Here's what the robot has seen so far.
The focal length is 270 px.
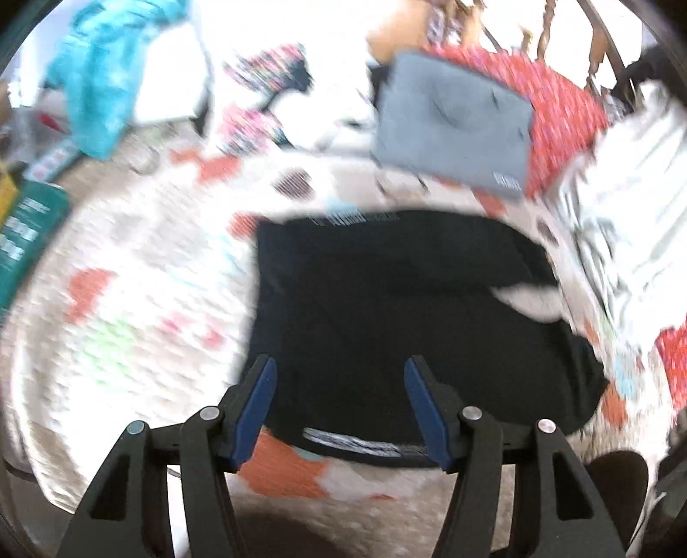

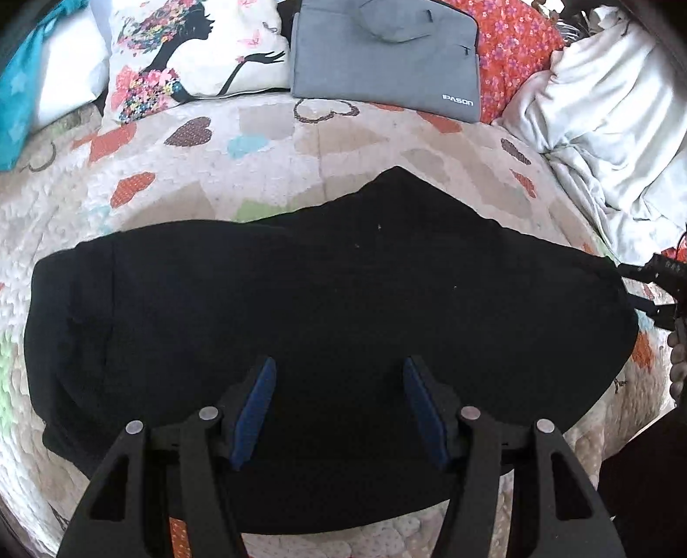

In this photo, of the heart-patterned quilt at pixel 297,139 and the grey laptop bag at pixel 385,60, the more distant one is the grey laptop bag.
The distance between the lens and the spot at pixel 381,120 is 351 mm.
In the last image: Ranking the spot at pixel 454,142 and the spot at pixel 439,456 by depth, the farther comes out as the spot at pixel 454,142.
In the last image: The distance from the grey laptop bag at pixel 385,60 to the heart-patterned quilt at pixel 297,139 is 266 mm.
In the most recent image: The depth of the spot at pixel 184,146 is 269 mm.
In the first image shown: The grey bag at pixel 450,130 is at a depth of 475 mm.
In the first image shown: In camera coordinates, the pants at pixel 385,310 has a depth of 291 mm.
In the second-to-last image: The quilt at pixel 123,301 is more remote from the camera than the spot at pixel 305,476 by 64 mm.
